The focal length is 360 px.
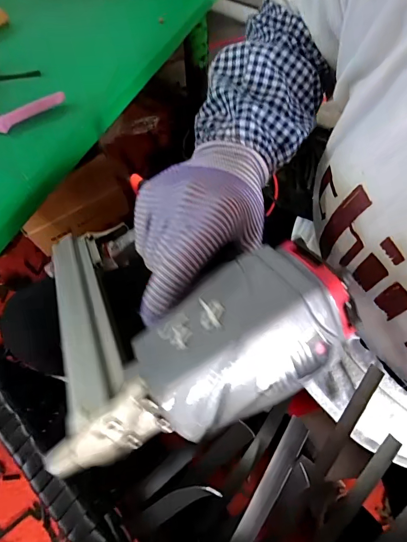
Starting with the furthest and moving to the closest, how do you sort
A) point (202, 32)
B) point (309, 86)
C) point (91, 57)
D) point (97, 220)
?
1. point (97, 220)
2. point (202, 32)
3. point (91, 57)
4. point (309, 86)

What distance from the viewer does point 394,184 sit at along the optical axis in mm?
233

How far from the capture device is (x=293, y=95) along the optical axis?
1.028 ft

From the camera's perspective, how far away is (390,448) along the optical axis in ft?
0.69

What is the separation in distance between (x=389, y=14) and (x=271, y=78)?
0.315ft

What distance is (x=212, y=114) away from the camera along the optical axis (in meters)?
0.31

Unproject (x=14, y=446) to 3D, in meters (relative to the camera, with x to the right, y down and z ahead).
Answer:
(-0.113, 0.105, 0.226)

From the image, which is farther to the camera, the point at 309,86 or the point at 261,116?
the point at 309,86

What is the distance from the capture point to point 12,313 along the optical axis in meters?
0.36

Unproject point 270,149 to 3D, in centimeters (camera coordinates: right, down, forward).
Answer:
(5.4, -9.8, 28.4)

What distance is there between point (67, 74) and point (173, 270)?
54.9cm

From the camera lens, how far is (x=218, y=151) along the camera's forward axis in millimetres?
276

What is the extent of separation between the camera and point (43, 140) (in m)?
0.48

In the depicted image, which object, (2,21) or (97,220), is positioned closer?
(2,21)

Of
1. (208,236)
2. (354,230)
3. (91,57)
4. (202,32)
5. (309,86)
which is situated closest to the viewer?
(208,236)

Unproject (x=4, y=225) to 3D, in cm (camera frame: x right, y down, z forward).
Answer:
(-24.3, -5.7, 45.0)

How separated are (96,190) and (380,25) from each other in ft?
2.24

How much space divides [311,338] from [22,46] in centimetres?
63.4

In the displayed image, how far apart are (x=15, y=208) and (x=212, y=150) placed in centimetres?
29.5

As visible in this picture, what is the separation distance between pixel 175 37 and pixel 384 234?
52.4 cm

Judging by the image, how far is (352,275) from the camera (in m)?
0.28

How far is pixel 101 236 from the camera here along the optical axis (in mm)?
335

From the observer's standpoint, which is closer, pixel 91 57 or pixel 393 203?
pixel 393 203
